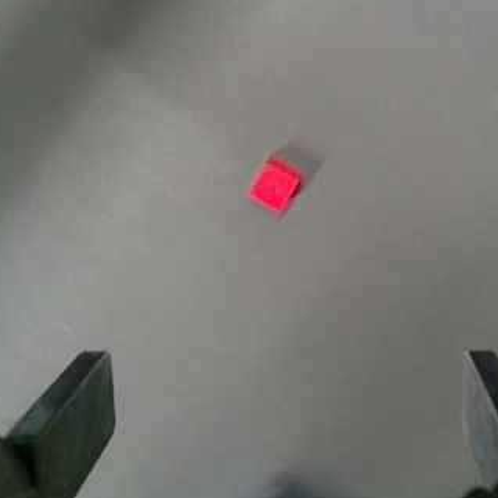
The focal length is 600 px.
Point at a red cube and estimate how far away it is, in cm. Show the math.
Location: (276, 184)
Edges: (264, 204), (287, 165)
Size in pixels = sqrt((287 - 264)^2 + (204 - 165)^2) = 45 px
Real size ≈ 4.4 cm
Distance = focal length * real size / size in pixels = 600 * 4.4 / 45 = 58.7 cm
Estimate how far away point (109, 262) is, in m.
0.623
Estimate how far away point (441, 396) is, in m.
0.634
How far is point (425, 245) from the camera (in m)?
0.602
